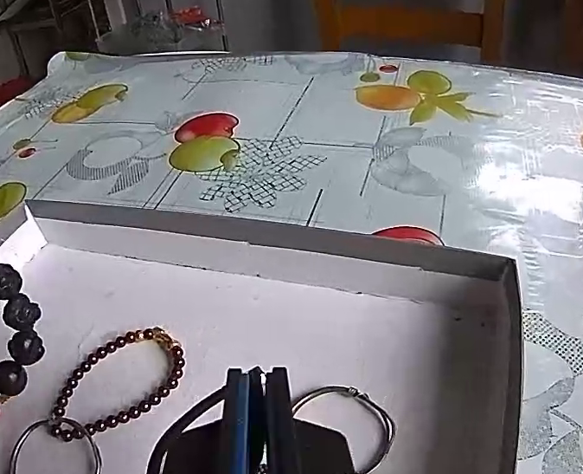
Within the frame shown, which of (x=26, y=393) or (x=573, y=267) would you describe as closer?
(x=26, y=393)

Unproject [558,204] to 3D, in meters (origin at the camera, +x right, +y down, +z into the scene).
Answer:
(0.177, -0.022, 0.321)

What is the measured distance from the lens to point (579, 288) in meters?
0.265

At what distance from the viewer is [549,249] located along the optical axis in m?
0.291

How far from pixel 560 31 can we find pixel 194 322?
1.115 metres

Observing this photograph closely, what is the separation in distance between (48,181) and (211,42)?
925 mm

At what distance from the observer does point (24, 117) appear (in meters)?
0.515

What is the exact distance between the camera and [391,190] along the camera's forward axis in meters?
0.348

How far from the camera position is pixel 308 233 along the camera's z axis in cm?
26.3

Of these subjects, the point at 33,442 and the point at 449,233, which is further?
the point at 449,233

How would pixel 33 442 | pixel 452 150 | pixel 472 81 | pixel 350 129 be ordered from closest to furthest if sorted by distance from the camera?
pixel 33 442 → pixel 452 150 → pixel 350 129 → pixel 472 81

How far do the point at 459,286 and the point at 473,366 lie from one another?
4.0 cm

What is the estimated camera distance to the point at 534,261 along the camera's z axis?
285 millimetres

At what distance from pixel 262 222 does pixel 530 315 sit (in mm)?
148

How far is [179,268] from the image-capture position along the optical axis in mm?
303

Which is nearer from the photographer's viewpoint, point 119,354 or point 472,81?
point 119,354

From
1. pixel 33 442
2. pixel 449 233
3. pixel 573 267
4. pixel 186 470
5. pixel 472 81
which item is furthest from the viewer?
pixel 472 81

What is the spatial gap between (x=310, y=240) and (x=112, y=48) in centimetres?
120.0

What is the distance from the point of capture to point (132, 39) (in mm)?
1212

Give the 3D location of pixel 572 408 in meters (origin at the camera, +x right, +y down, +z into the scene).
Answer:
(0.130, 0.076, 0.211)

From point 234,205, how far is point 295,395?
0.156 metres

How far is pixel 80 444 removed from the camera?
21.7cm

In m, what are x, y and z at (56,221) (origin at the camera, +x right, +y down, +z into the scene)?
(-0.149, -0.011, 0.318)
